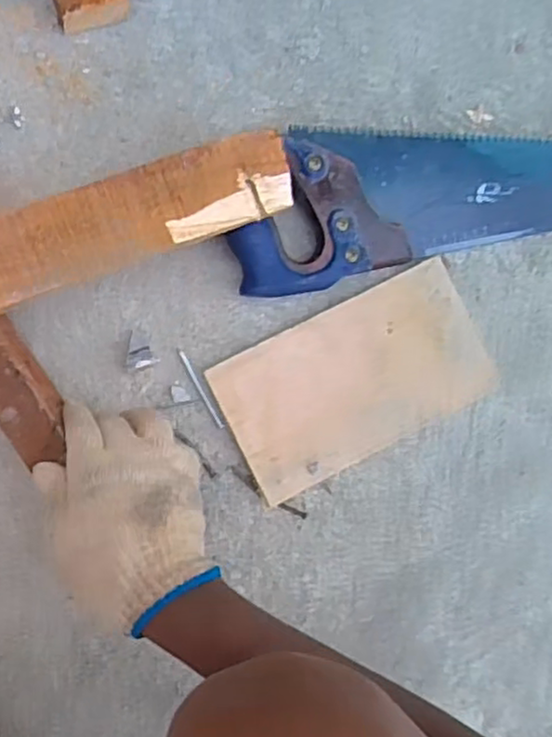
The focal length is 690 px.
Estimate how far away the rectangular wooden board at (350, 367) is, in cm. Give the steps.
Opposite edges: (233, 439), (471, 316)
True span ≈ 22.4 cm
Span in the image = sqrt((471 - 233)^2 + (439 - 316)^2) = 268 px
Distance = focal length * true span / span in the image = 690 * 22.4 / 268 = 57.7 cm
